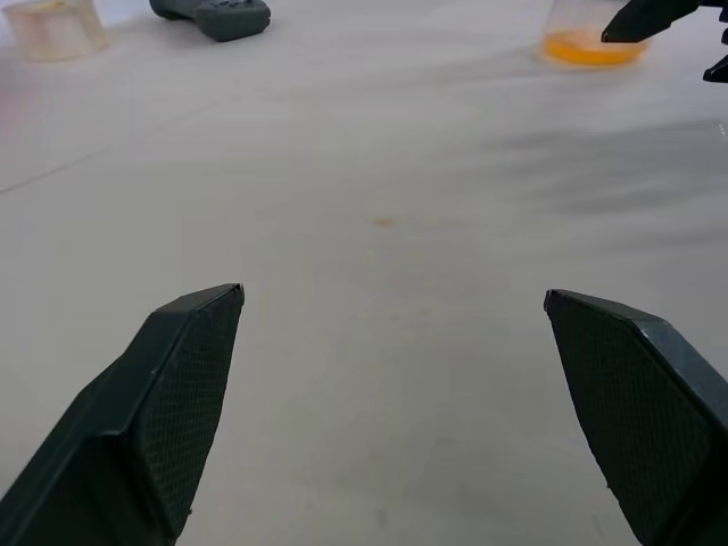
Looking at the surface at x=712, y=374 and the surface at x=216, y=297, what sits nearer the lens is the surface at x=712, y=374.
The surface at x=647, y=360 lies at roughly 2.6 inches from the camera.
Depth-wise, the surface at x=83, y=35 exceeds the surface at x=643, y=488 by 19.4 inches.
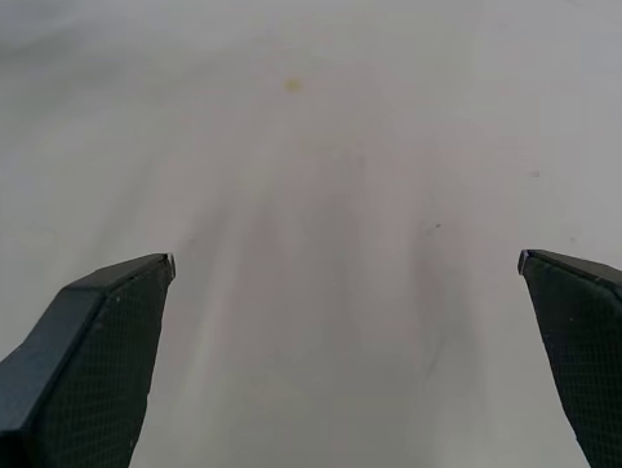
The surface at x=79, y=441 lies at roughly 2.5 inches from the camera.
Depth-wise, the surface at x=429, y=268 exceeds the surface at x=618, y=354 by 4.8 inches.
